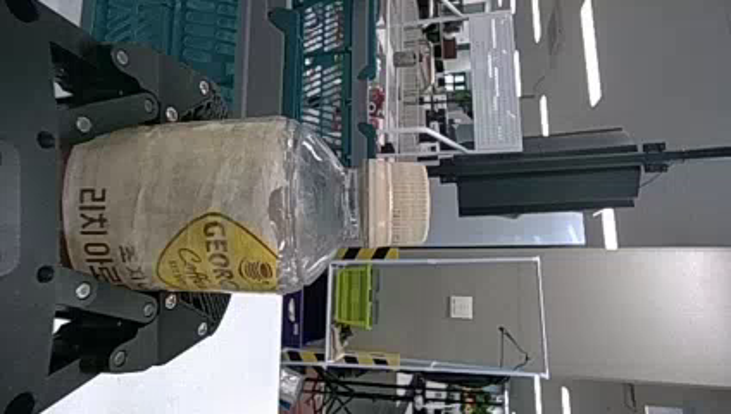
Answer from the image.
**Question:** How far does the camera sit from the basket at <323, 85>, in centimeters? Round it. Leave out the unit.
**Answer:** 65

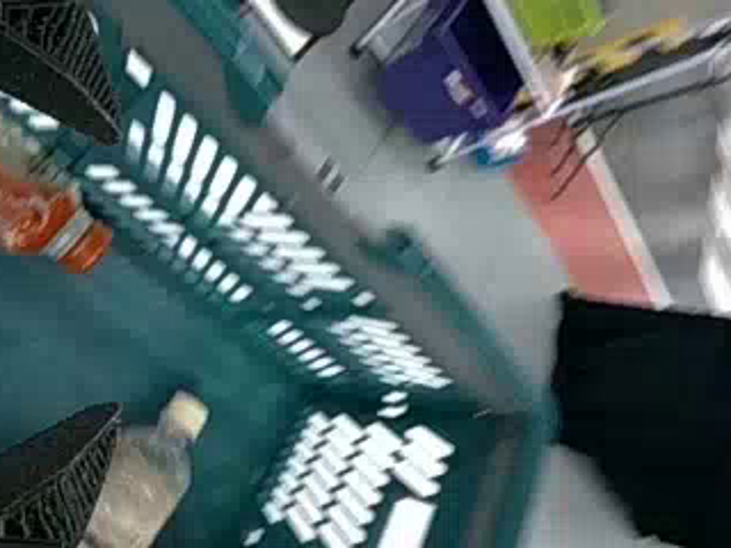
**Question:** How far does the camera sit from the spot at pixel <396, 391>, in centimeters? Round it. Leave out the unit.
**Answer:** 40

